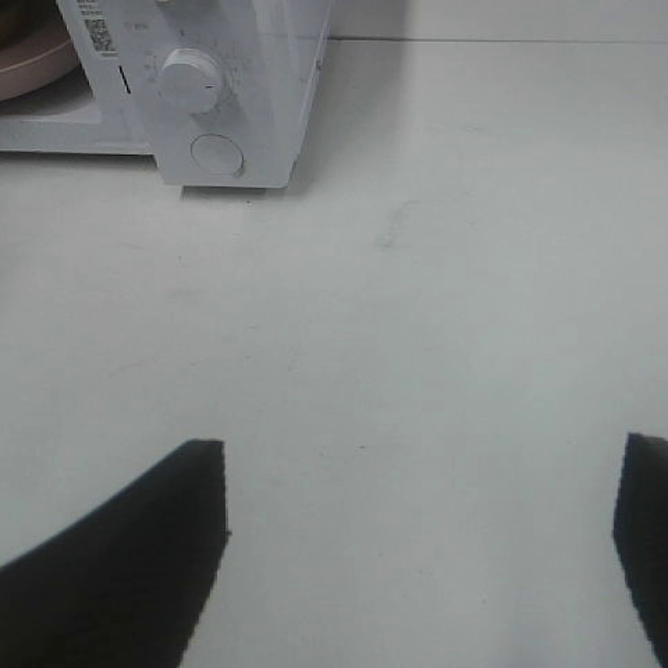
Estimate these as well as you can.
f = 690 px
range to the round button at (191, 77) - 43.2 centimeters
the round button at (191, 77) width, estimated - 4.0 centimeters
